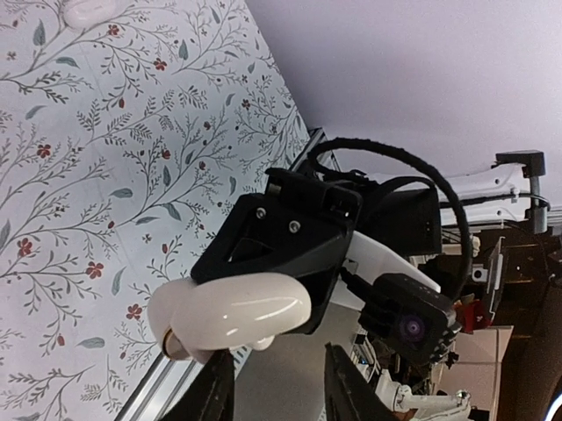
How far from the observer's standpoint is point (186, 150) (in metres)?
0.35

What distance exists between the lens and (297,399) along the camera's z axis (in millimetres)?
500

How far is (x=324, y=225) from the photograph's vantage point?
15.4 cm

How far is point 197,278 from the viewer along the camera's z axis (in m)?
0.11

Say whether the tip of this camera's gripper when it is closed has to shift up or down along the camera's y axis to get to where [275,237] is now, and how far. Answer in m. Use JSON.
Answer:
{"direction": "up", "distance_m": 0.036}

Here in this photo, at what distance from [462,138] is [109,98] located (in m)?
0.62

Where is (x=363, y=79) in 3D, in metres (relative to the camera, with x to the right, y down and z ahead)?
(0.169, -0.251, 0.539)

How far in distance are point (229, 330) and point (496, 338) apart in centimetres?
388.9

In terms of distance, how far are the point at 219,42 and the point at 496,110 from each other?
52.6 centimetres

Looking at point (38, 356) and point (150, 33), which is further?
point (150, 33)

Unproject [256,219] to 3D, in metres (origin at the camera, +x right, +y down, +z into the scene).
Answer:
(-0.012, 0.007, 0.164)

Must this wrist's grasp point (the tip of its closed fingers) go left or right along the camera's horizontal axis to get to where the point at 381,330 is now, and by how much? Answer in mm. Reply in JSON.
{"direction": "right", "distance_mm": 55}

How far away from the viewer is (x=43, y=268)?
20.5 cm

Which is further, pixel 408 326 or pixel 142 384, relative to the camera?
pixel 142 384

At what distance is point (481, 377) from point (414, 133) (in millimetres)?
3546

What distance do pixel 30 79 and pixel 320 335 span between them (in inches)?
25.14

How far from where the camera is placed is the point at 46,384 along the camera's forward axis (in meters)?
0.18

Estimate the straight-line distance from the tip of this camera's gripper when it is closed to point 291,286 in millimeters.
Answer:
26

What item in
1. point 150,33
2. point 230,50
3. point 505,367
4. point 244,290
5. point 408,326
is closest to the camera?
point 244,290

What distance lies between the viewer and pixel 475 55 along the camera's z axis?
1.355 feet

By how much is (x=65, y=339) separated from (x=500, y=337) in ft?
12.78

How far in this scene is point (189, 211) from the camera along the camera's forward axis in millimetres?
352

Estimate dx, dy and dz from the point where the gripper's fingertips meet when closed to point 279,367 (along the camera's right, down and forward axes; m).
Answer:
(0.002, 0.225, 0.373)

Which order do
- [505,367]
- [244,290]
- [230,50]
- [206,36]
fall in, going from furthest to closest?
[505,367] → [230,50] → [206,36] → [244,290]

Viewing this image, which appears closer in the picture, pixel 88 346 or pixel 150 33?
pixel 88 346

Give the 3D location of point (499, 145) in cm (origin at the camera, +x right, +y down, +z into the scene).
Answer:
(46.7, -13.0, 50.8)

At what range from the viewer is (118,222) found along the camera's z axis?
275 mm
